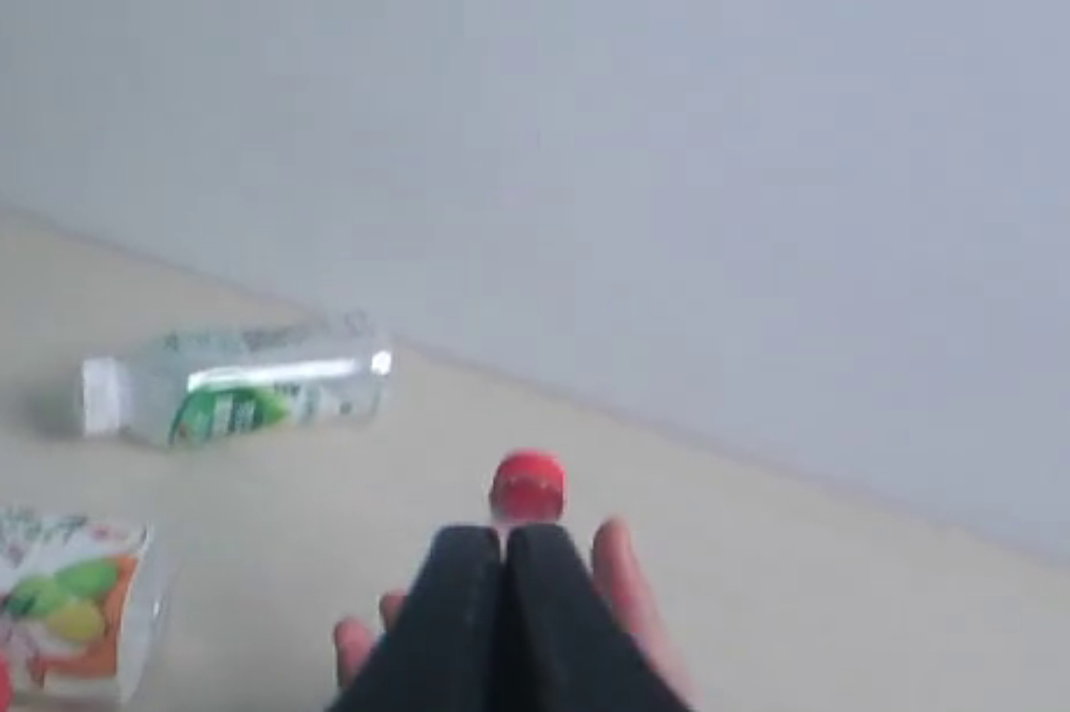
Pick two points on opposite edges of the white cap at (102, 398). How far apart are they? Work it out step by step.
True size ~ 4.1 cm
Endpoints: (102, 359), (102, 433)
Size in the image = 433 - 359 = 74 px
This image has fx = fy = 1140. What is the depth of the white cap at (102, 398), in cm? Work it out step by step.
Distance from the camera = focal length * true size / size in the image = 1140 * 4.1 / 74 = 63.2 cm
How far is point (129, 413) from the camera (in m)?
0.630
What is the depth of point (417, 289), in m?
0.770
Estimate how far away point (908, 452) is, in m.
0.693
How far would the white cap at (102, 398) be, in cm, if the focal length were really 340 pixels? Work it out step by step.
Distance from the camera = focal length * true size / size in the image = 340 * 4.1 / 74 = 18.8 cm
